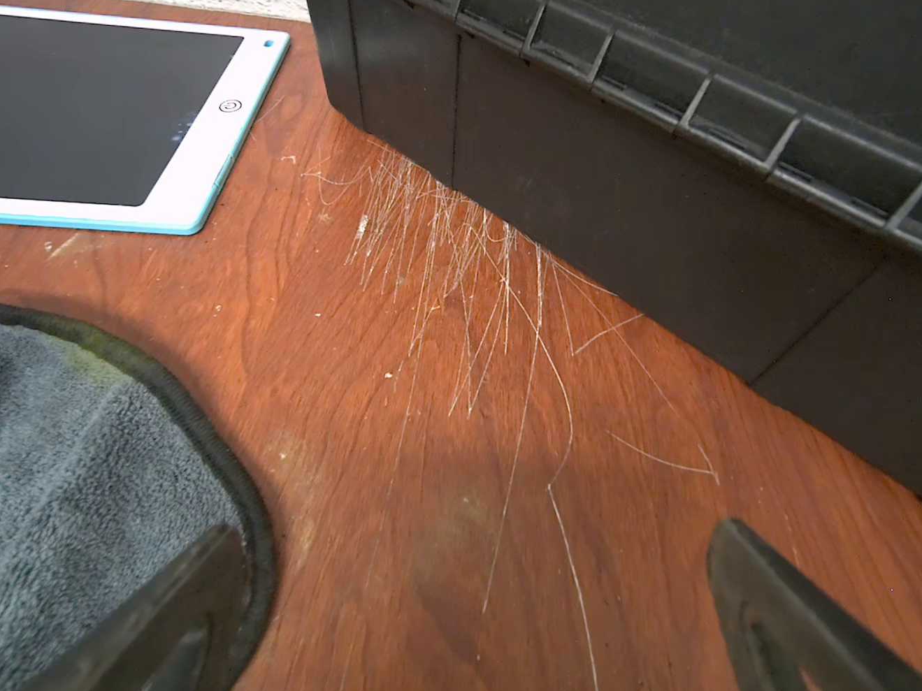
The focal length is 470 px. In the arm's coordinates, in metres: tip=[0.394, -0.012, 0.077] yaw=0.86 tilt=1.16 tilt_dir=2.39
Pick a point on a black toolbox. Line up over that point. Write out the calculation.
Black toolbox: at (776, 90)
Where the gripper would land: (468, 607)
Offset right in the image ~ 0.073 m
Offset up in the image ~ 0.098 m
Image right, in the arm's axes = (cos(yaw), sin(yaw)) = (cos(0.86), sin(0.86)) = (0.652, 0.758)
Image up, in the arm's axes = (-sin(yaw), cos(yaw)) = (-0.758, 0.652)
Move = offset right * image right + offset up * image up = 0.073 * (0.652, 0.758) + 0.098 * (-0.758, 0.652) = (-0.027, 0.119) m
Goal = tip + move = (0.394, -0.012) + (-0.027, 0.119) = (0.367, 0.107) m
Length of the move = sqrt((-0.027)**2 + 0.119**2) = 0.122 m
Lined up already (within 0.02 m)? 0.122 >= 0.02, so no
